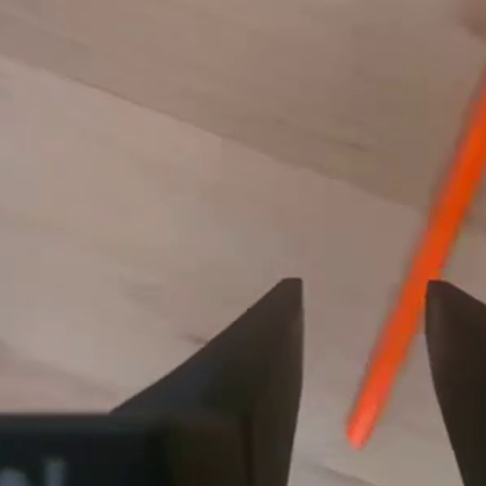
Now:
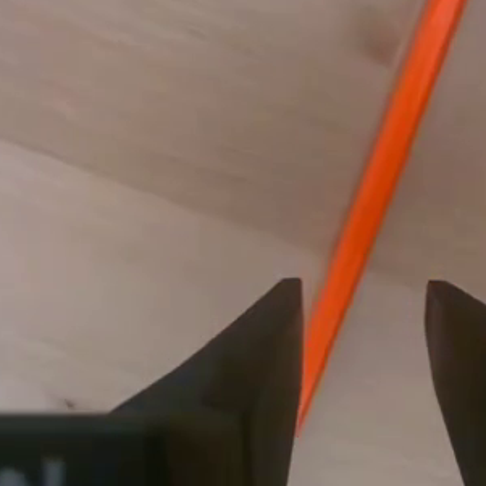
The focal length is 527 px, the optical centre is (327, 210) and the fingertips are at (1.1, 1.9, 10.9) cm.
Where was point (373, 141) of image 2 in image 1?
[472, 111]
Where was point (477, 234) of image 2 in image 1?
out of view
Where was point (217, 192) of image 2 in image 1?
[330, 156]
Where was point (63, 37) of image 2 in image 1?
[203, 23]
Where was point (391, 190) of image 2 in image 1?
out of view
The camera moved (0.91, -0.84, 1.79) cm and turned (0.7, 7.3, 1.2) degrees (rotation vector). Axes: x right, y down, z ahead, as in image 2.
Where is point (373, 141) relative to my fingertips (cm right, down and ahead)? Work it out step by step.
Match in image 1: (472, 111)
Lens distortion: small
Corrected for the turn = (472, 111) rotated by (-0.7, -7.3, -1.2) degrees = (400, 118)
Shift in x = 400 - 373 = 27 px
Pixels from centre = 400 - 327 = 73 px
Depth = (focal length * move right - pixels from centre * move ahead) / shift = (527 * 0.91 - 73 * 1.79) / 27 = (479.57 - 130.67) / 27 = 348.9 / 27 = 12.9 cm
Right of the camera = (x - centre x) * depth / focal length = (373 - 327) * 12.9 / 527 = 1.1 cm
Down from the camera = (y - centre y) * depth / focal length = (141 - 210) * 12.9 / 527 = -1.7 cm
From the fingertips = (right, down, depth) - fingertips = (1.1, -1.7, 12.9) - (1.1, 1.9, 10.9) = (0.0, -3.6, 2.0) cm
Between the fingers? no
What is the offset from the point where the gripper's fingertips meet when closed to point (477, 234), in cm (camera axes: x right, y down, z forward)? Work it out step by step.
Match in image 1: out of view, so can't triangulate
Depth by eye: about 13.3 cm
Right of the camera = (x - centre x) * depth / focal length = (477 - 327) * 13.3 / 527 = 3.8 cm
Down from the camera = (y - centre y) * depth / focal length = (234 - 210) * 13.3 / 527 = 0.6 cm
From the fingertips = (right, down, depth) - fingertips = (3.8, 0.6, 13.3) - (1.1, 1.9, 10.9) = (2.7, -1.3, 2.4) cm
Between the fingers? no
